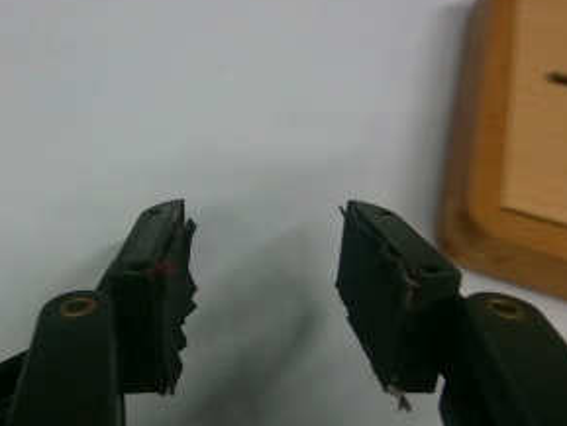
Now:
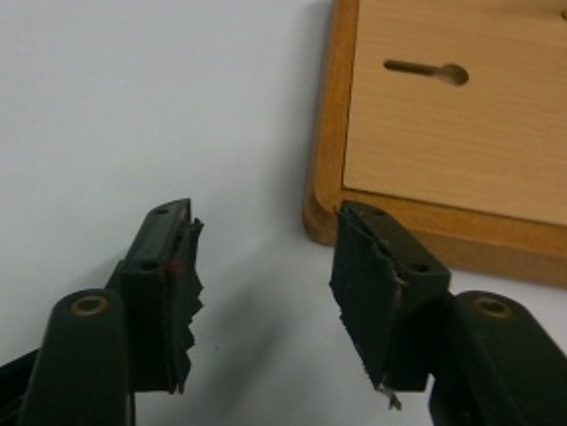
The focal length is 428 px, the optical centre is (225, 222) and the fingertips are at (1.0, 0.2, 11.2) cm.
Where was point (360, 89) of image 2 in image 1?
[519, 101]
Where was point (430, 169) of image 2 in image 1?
out of view
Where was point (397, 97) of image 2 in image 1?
[563, 113]
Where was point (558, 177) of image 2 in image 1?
out of view
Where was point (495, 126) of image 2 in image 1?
out of view
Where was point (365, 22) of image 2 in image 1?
[525, 28]
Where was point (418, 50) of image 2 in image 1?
out of view
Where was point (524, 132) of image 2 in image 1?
out of view
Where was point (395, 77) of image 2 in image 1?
[561, 92]
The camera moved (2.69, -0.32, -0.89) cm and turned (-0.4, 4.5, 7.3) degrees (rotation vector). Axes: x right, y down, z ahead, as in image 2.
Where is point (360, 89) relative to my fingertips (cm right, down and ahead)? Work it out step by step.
Match in image 1: (519, 101)
Lens distortion: small
With the camera's turn undone = (519, 101) rotated by (0.4, -4.5, -7.3) degrees = (456, 71)
Disparity in x = 456 - 360 = 96 px
Pixels from centre = 456 - 225 = 231 px
Depth = (focal length · move right - pixels from centre · move ahead) / disparity = (428 · 2.69 - 231 · (-0.89)) / 96 = (1151.32 - (-205.59)) / 96 = 1356.91 / 96 = 14.1 cm
Right of the camera = (x - centre x) · depth / focal length = (360 - 225) · 14.1 / 428 = 4.4 cm
Down from the camera = (y - centre y) · depth / focal length = (89 - 222) · 14.1 / 428 = -4.4 cm
From the fingertips = (right, down, depth) - fingertips = (4.4, -4.4, 14.1) - (1.0, 0.2, 11.2) = (3.4, -4.6, 2.9) cm
Would the fingertips close on that exact spot? no
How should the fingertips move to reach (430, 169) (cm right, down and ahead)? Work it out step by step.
Match in image 1: out of view, so can't triangulate
Depth by eye ≈ 12.4 cm
Right of the camera = (x - centre x) · depth / focal length = (430 - 225) · 12.4 / 428 = 5.9 cm
Down from the camera = (y - centre y) · depth / focal length = (169 - 222) · 12.4 / 428 = -1.5 cm
From the fingertips = (right, down, depth) - fingertips = (5.9, -1.5, 12.4) - (1.0, 0.2, 11.2) = (4.9, -1.7, 1.2) cm
Would the fingertips close on that exact spot? no
